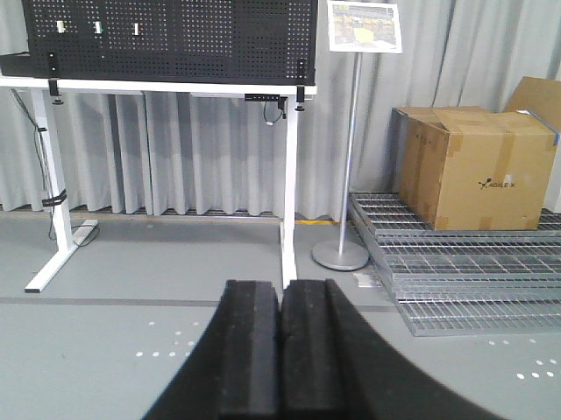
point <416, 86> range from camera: 2.418 metres
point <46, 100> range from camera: 1.816 metres
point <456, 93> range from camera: 2.438 metres
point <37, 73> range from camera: 1.540 metres
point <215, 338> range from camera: 0.094 metres
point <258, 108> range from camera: 2.296 metres
